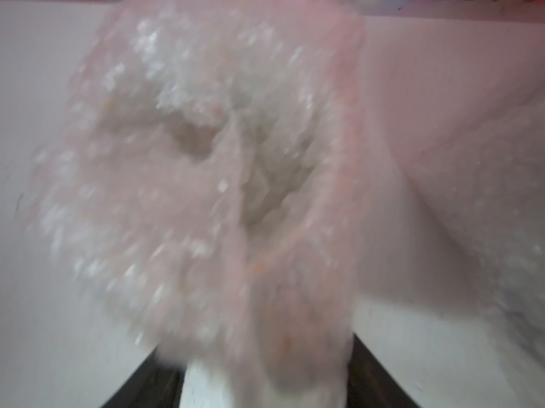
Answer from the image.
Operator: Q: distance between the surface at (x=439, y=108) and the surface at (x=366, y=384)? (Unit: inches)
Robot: 7 in.
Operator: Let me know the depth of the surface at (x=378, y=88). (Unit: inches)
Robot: 7 in.
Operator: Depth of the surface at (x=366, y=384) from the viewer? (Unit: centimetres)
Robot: 7 cm.
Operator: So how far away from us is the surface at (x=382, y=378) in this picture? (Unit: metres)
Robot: 0.07 m.
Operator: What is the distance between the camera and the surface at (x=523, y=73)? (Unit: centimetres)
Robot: 16 cm.
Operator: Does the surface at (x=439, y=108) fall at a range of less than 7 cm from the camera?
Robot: No.
